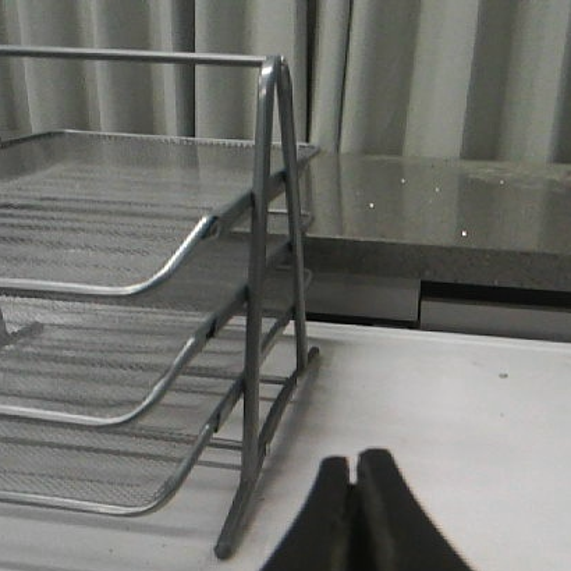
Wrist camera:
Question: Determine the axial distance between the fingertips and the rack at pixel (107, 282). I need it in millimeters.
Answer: The forward distance from the fingertips along the gripper's pointing direction to the rack at pixel (107, 282) is 222 millimeters.

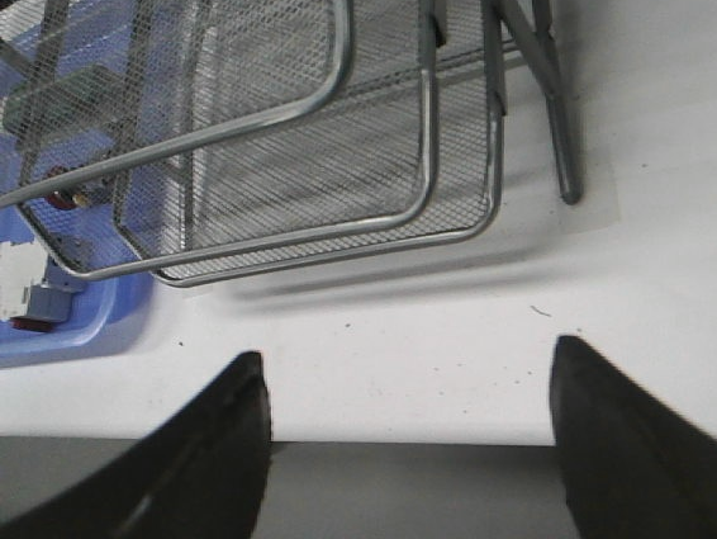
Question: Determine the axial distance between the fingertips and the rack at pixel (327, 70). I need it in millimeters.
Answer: The forward distance from the fingertips along the gripper's pointing direction to the rack at pixel (327, 70) is 109 millimeters.

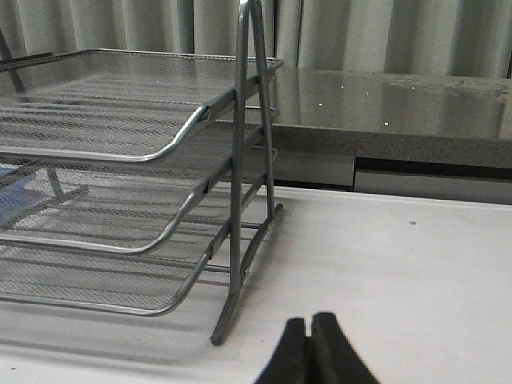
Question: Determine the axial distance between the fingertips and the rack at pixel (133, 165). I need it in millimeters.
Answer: The forward distance from the fingertips along the gripper's pointing direction to the rack at pixel (133, 165) is 215 millimeters.

